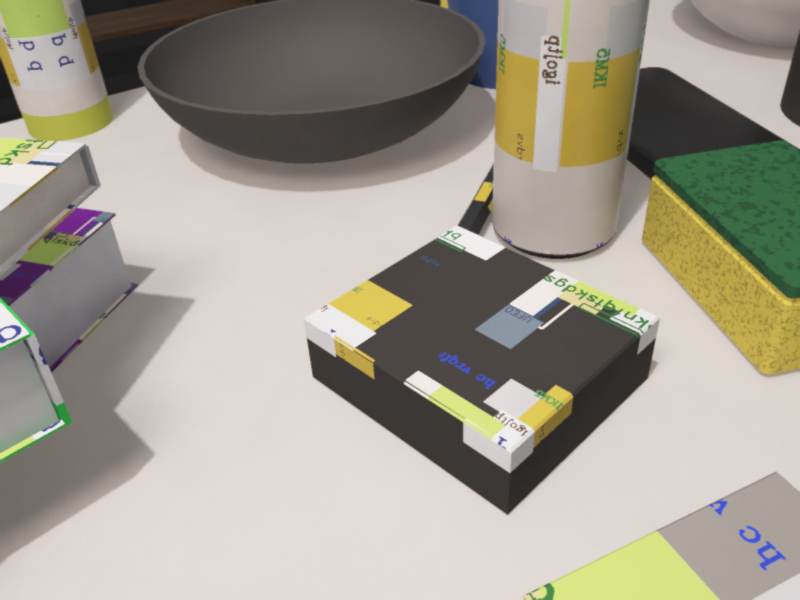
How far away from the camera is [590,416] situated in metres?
0.23

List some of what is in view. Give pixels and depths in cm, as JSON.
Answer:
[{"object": "box", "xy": [482, 360], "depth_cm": 22.7}, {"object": "bowl", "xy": [313, 75], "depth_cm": 46.9}]

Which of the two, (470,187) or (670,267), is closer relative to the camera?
(670,267)

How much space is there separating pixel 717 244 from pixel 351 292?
0.13 metres

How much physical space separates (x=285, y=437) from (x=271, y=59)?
0.977 ft

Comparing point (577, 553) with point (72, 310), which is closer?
point (577, 553)

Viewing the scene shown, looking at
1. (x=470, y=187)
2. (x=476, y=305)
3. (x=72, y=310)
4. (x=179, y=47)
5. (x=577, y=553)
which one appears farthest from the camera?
(x=179, y=47)

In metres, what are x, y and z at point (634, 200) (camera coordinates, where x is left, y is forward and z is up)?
(-0.108, 0.350, 0.046)

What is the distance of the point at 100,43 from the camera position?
2.80 m

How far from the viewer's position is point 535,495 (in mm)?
220

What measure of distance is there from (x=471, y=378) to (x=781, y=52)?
0.40m

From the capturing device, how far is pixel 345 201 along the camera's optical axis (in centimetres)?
36.2

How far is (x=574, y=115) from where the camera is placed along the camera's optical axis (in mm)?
273

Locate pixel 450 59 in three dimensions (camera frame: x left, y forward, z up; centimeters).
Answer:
(-2.9, 43.1, 13.6)

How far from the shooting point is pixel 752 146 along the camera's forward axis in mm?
304

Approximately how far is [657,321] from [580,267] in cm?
7.4

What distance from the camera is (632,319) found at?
239 mm

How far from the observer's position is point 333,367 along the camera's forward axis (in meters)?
0.25
